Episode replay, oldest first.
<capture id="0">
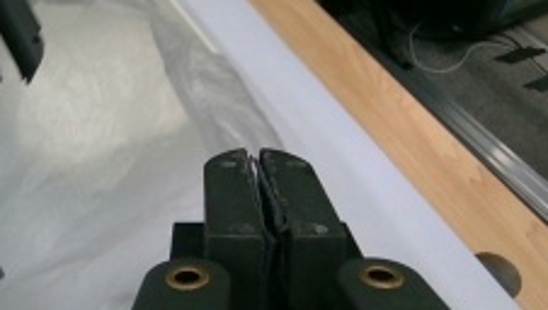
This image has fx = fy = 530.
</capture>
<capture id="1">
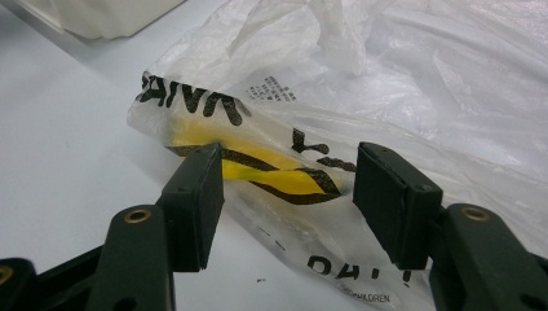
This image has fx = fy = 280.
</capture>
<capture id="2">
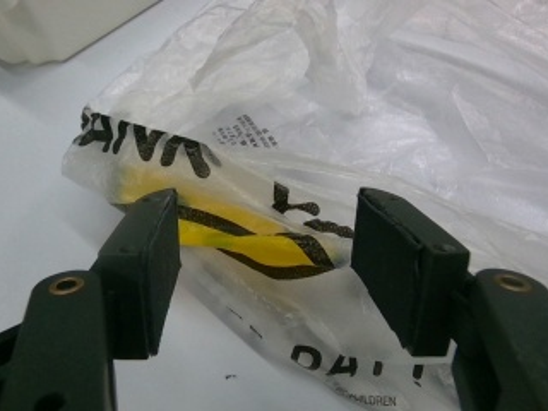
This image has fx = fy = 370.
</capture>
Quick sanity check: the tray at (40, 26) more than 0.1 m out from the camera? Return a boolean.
True

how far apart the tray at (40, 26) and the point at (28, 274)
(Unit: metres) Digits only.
0.192

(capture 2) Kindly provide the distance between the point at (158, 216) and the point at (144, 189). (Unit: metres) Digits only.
0.069

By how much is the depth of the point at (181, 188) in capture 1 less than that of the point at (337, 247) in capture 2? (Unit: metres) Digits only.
0.062

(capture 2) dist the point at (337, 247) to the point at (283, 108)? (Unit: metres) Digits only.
0.125

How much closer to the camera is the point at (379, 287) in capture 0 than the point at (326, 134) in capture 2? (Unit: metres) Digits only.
0.153

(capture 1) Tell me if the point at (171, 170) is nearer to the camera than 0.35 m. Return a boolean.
True

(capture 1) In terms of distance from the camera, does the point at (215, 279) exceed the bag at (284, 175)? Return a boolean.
True

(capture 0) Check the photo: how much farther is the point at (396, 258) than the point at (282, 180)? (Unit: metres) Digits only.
0.386

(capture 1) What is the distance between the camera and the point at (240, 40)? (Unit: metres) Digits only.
0.182

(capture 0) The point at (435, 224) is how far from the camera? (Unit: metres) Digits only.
0.511

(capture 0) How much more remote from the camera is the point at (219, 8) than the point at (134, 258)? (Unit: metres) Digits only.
0.311

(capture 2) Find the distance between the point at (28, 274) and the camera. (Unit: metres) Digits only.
0.185

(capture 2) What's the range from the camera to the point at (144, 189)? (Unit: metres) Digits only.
0.148

